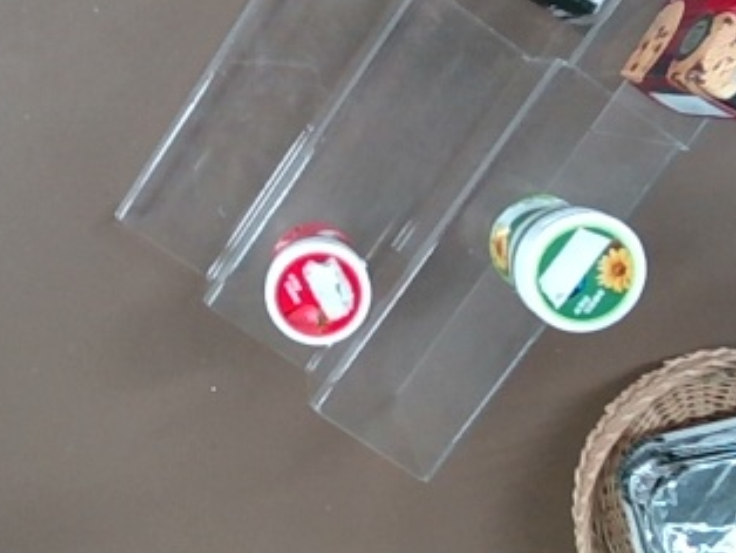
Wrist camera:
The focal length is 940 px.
Operator: Where along the depth axis is the surface at (526, 467), counting from the camera?
1. 66.8 centimetres 2. 30.7 centimetres
Robot: 1
Operator: Work out how far the surface at (652, 15) is from the camera's viewpoint.
1. 56.8 centimetres 2. 31.0 centimetres 3. 16.9 centimetres 4. 104.0 centimetres
Robot: 1
Operator: Looking at this photo, what's the depth of the surface at (127, 526)?
1. 33.3 centimetres 2. 65.0 centimetres 3. 126.7 centimetres
Robot: 2
